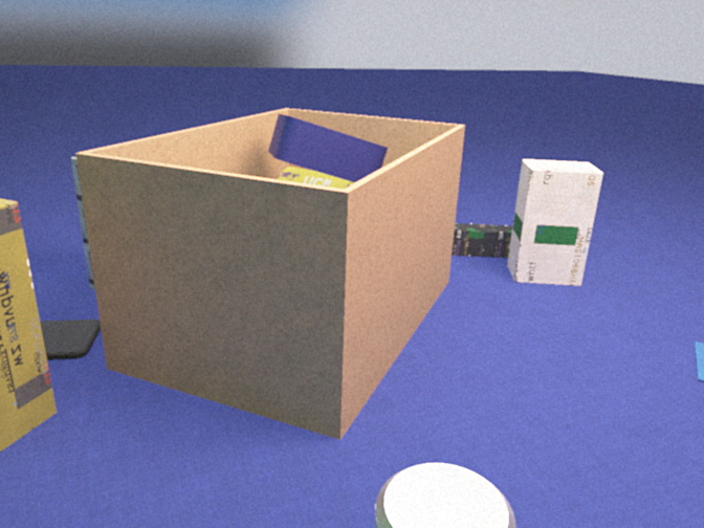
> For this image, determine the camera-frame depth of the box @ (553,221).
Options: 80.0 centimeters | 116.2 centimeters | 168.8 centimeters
80.0 centimeters
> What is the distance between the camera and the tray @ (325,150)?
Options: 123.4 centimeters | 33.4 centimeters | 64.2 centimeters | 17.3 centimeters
64.2 centimeters
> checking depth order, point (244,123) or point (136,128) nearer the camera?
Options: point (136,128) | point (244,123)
point (244,123)
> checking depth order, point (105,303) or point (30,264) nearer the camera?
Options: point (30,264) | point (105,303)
point (105,303)
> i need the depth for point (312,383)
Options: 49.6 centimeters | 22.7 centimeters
49.6 centimeters
